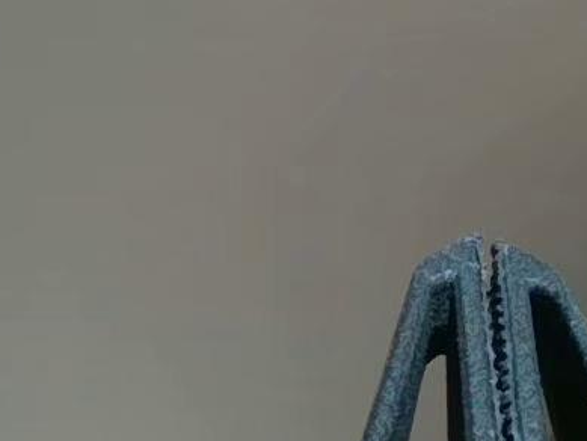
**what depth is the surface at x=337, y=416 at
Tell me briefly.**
The distance from the camera to the surface at x=337, y=416 is 35.0 inches.

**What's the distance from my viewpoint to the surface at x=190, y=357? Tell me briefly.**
Looking through the camera, the surface at x=190, y=357 is about 31.0 inches away.

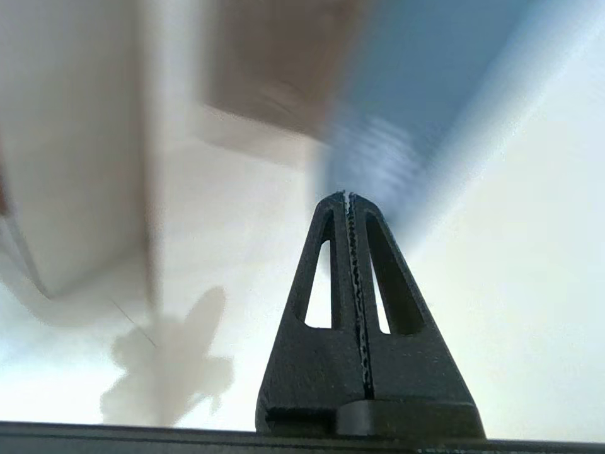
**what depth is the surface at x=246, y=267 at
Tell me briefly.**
The distance from the camera to the surface at x=246, y=267 is 12.9 inches.

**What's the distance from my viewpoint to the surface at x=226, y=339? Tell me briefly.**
Looking through the camera, the surface at x=226, y=339 is about 17.3 inches away.

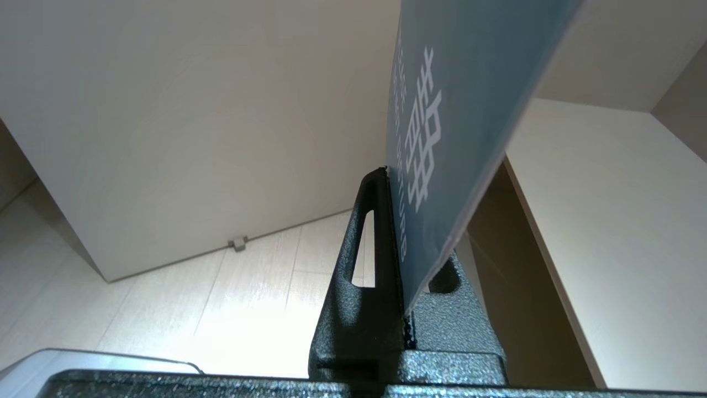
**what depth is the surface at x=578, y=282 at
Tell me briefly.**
The distance from the camera to the surface at x=578, y=282 is 20.2 inches.

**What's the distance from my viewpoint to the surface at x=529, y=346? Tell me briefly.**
Looking through the camera, the surface at x=529, y=346 is about 32.0 inches away.

